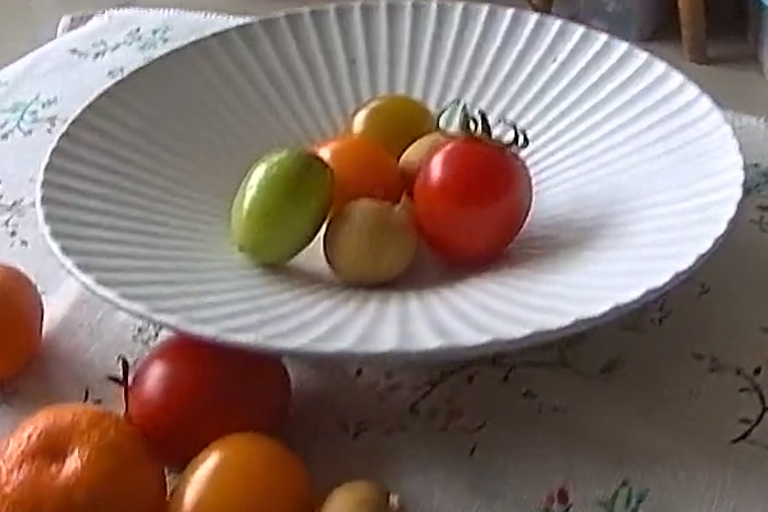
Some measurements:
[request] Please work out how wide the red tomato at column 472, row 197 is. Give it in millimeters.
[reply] 32 millimeters
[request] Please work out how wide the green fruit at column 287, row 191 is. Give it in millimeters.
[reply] 25 millimeters
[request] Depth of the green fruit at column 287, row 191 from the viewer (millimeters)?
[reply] 255 millimeters
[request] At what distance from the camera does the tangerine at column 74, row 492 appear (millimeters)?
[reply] 188 millimeters
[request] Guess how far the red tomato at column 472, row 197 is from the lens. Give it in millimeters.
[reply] 256 millimeters
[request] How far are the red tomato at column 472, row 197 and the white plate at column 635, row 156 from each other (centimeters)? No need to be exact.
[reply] 6 centimeters
